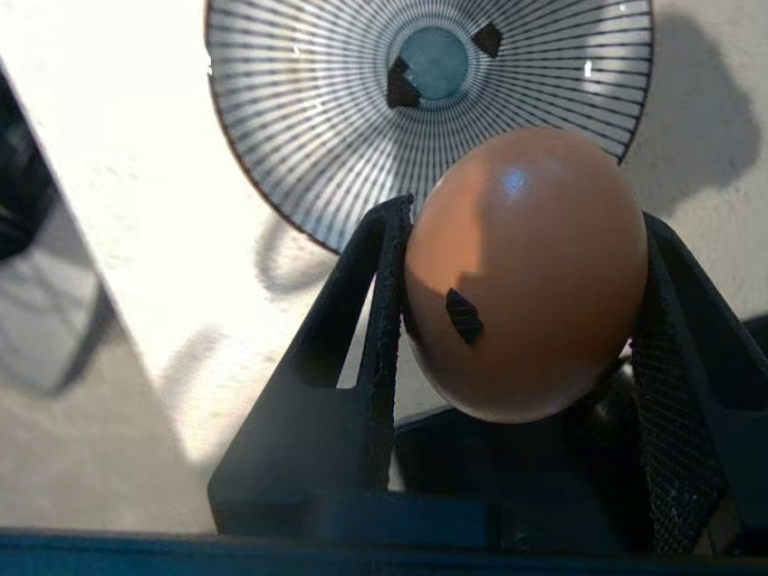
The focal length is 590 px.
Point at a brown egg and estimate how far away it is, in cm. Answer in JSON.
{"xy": [527, 239], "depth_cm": 8.5}
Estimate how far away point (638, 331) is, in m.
0.099
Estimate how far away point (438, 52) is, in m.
0.251
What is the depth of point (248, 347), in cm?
28.7
